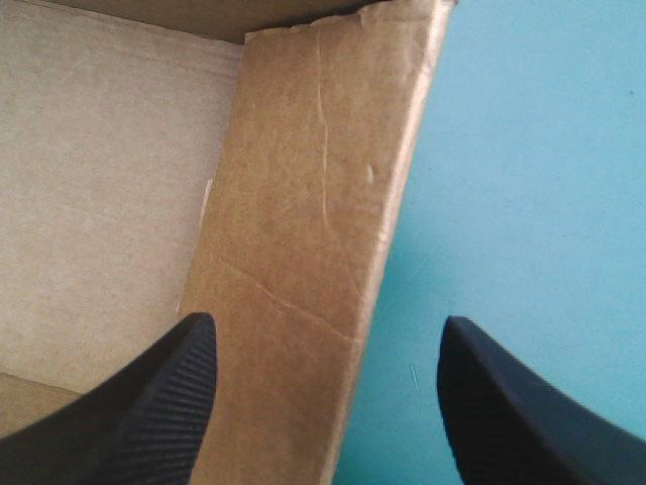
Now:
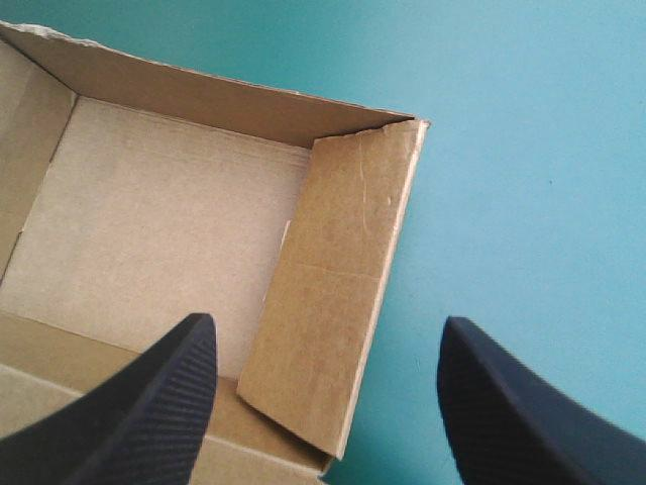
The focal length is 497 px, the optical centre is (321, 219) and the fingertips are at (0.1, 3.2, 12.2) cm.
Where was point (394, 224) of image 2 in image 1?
[380, 229]
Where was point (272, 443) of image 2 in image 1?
out of view
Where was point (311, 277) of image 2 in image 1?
[240, 294]
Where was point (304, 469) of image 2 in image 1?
out of view
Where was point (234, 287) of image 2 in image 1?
[134, 274]
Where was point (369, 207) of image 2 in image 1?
[334, 182]
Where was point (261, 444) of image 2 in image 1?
out of view
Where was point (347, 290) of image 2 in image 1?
[295, 343]
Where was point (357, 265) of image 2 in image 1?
[313, 297]
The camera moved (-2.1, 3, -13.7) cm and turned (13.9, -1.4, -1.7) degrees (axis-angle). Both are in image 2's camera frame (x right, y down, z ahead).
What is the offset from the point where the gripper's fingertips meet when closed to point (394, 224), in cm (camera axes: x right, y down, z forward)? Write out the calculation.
Match in image 1: (380, 229)
Lens distortion: small
Without the rotation = (380, 229) rotated by (-13.9, 1.4, 1.7) degrees = (393, 355)
Shift in y = 355 - 224 = 131 px
Pixels from centre = 355 - 219 = 136 px
Depth = (focal length * move down - pixels from centre * move ahead) / shift = (497 * 3 - 136 * (-13.7)) / 131 = (1491 - (-1863.2)) / 131 = 3354.2 / 131 = 25.6 cm
Right of the camera = (x - centre x) * depth / focal length = (394 - 321) * 25.6 / 497 = 3.8 cm
Down from the camera = (y - centre y) * depth / focal length = (224 - 219) * 25.6 / 497 = 0.3 cm
Offset = (right, down, depth) - fingertips = (3.8, 0.3, 25.6) - (0.1, 3.2, 12.2) = (3.7, -2.9, 13.4) cm
Between the fingers? no
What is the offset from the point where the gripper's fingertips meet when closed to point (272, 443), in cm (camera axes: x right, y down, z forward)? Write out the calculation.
Match in image 1: out of view, so can't triangulate
Depth by eye ~ 25.6 cm
Right of the camera = (x - centre x) * depth / focal length = (272 - 321) * 25.6 / 497 = -2.5 cm
Down from the camera = (y - centre y) * depth / focal length = (443 - 219) * 25.6 / 497 = 11.5 cm
Offset = (right, down, depth) - fingertips = (-2.5, 11.5, 25.6) - (0.1, 3.2, 12.2) = (-2.6, 8.3, 13.4) cm
Between the fingers? no
